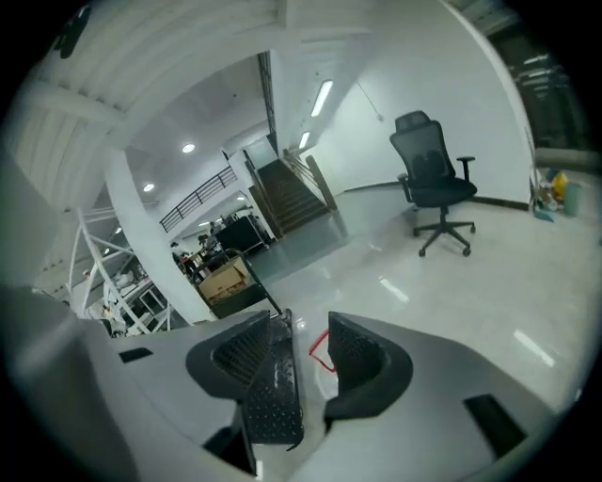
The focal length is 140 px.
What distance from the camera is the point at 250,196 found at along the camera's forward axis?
9.332 ft

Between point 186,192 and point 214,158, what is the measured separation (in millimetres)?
2263

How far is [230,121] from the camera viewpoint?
445.1 centimetres

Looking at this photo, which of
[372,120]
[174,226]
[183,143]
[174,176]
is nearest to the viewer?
[372,120]

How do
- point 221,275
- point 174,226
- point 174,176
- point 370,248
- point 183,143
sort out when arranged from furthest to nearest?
point 174,226, point 174,176, point 183,143, point 221,275, point 370,248

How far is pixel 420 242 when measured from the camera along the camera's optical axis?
1.124 m

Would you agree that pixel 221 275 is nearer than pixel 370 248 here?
No

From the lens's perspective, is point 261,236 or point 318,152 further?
point 318,152

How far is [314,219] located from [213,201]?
19.081 feet

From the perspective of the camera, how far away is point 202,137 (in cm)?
438.7

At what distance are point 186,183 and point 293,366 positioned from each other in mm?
8588

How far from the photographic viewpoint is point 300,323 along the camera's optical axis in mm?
1077

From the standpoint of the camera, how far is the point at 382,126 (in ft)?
6.051

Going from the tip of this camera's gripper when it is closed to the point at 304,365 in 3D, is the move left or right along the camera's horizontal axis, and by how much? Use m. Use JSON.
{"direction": "right", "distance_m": 0.050}

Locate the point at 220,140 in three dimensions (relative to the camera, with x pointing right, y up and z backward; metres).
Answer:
(-3.551, 4.769, -5.266)

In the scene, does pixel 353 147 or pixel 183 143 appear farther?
pixel 183 143

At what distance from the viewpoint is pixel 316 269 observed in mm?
1364

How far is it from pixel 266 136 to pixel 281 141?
4315 millimetres

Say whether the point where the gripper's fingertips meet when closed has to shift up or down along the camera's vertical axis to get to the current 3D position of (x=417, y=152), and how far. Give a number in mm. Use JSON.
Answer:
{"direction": "up", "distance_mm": 884}

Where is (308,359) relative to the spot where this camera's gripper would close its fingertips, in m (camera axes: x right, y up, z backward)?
(0.081, -0.689, -0.663)

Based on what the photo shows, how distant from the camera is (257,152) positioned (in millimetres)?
7080

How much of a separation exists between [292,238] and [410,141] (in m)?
2.193

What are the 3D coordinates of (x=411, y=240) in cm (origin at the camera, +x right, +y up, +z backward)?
(116.4, 3.4, -122.8)

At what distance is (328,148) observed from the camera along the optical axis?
13.020ft

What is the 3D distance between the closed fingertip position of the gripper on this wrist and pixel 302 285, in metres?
1.343

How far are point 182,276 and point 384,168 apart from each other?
3.804m

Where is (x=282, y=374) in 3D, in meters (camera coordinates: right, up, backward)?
(-0.080, -0.706, -0.610)
